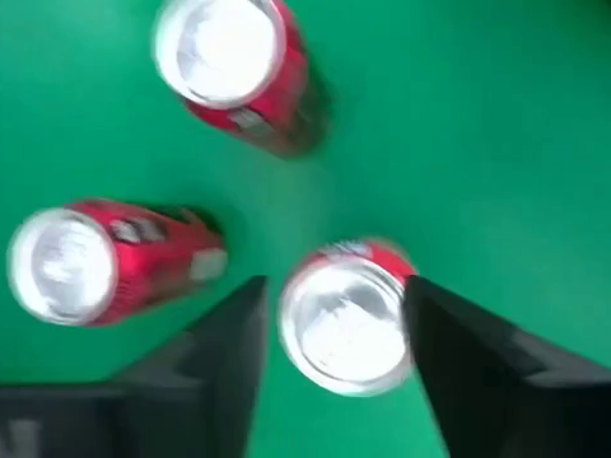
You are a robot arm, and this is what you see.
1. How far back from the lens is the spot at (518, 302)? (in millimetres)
264 millimetres
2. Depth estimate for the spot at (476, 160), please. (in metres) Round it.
0.27 metres
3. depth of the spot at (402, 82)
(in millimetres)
275 millimetres
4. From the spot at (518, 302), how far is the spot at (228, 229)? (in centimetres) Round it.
20 centimetres
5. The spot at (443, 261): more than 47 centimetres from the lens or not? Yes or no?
No
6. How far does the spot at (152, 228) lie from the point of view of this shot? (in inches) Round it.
8 inches
